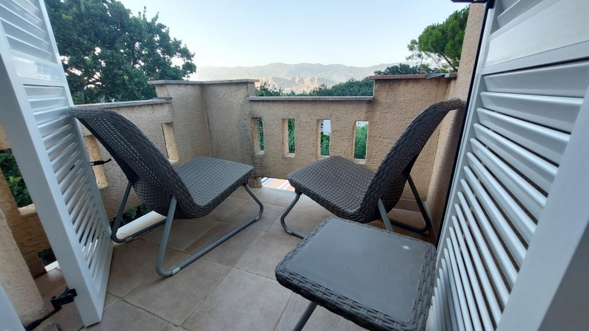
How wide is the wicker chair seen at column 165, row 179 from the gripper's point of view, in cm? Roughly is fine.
approximately 50 cm
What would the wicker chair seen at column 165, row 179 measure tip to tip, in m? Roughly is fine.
approximately 0.93 m
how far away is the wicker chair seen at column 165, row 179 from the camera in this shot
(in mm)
approximately 1168 mm
